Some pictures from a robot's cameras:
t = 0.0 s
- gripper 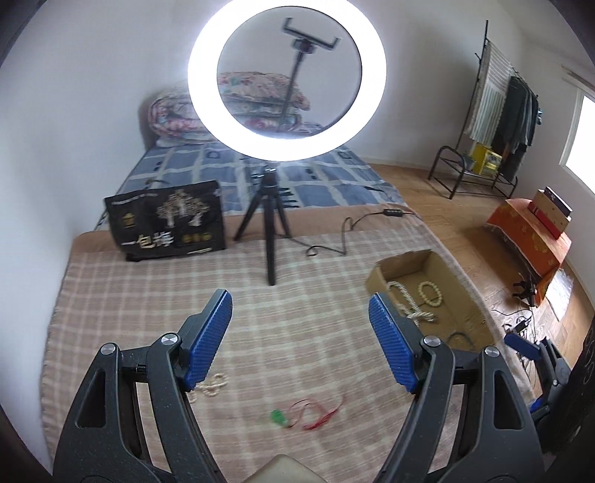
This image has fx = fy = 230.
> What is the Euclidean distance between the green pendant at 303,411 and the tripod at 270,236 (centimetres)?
28.1 cm
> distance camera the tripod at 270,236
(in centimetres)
38.7 cm
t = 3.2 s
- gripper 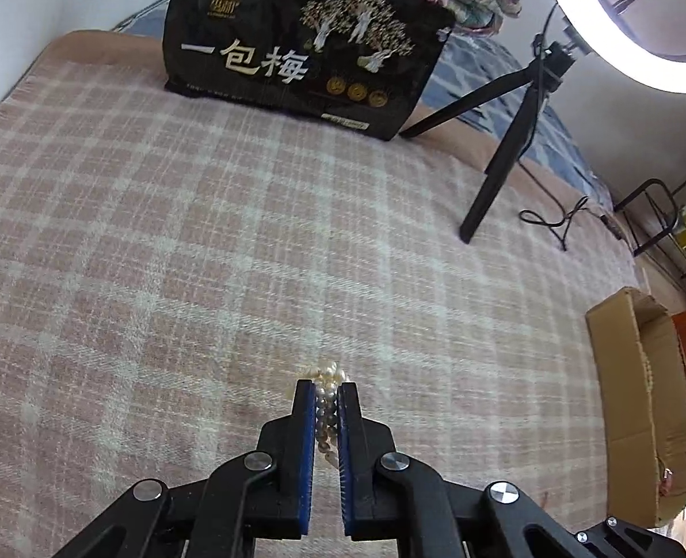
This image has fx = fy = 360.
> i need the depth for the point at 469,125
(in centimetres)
47.4 cm
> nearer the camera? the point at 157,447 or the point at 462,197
the point at 157,447
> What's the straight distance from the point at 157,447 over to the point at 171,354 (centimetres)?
4.9 cm
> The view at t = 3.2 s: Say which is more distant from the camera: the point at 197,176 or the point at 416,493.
the point at 197,176
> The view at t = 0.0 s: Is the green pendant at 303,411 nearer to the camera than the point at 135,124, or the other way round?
the green pendant at 303,411
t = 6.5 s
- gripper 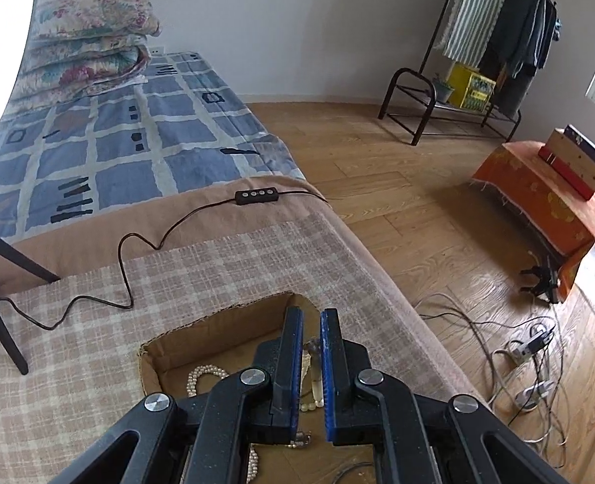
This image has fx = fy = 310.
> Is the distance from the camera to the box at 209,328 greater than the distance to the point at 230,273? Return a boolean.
false
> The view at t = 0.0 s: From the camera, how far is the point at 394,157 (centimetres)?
184.3 cm
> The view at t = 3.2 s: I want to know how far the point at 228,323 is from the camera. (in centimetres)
18.8 cm
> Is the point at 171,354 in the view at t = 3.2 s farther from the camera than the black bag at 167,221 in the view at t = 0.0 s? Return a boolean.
false
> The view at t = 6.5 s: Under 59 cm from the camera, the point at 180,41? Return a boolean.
false
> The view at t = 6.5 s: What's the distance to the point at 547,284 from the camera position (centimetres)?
87.3 cm
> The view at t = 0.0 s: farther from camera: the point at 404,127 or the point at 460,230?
the point at 404,127
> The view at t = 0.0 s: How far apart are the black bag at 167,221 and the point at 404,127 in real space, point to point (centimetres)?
193.4 cm
